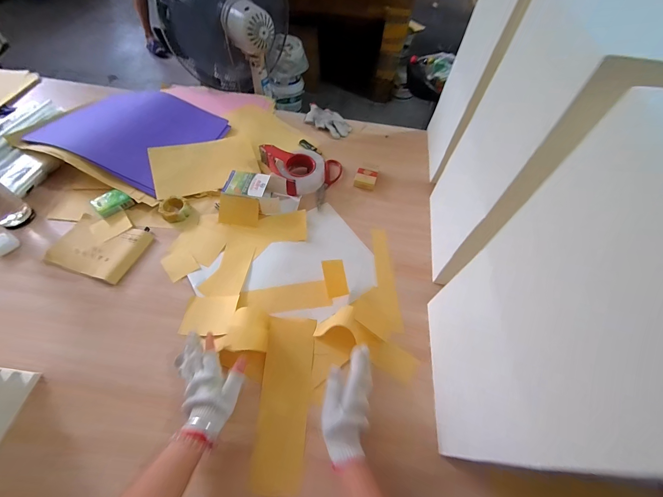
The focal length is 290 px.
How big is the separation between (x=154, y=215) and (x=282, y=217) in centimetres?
31.8

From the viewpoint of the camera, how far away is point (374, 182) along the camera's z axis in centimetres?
80.1

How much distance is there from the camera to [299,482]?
0.457m

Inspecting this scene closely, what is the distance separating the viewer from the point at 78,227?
66.7 centimetres

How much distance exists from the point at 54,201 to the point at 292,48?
1.878 m

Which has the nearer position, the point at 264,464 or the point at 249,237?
the point at 264,464

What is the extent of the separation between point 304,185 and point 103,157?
505 millimetres

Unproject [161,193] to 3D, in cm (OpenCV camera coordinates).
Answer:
(-43.2, -14.0, 73.4)

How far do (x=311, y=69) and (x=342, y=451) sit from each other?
2.657 metres

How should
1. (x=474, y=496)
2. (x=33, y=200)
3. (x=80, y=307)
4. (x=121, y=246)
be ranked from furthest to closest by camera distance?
(x=33, y=200), (x=121, y=246), (x=80, y=307), (x=474, y=496)

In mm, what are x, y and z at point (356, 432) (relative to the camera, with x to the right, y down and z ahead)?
(38, 281, 442)

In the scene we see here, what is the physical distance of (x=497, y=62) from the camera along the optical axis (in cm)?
52.1

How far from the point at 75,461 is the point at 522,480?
0.676 metres

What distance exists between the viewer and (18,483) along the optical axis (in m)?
0.426

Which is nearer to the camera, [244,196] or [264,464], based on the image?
[264,464]

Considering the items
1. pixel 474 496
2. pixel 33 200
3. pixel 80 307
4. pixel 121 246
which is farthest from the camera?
pixel 33 200

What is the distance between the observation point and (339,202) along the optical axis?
77.4 cm

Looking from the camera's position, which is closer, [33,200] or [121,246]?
[121,246]

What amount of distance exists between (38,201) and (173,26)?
170.0 centimetres

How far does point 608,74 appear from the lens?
0.943ft

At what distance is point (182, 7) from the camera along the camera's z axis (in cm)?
176.2

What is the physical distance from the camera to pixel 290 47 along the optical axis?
2.022m

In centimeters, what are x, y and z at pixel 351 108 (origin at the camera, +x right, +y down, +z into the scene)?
(17.6, -124.3, 256.5)
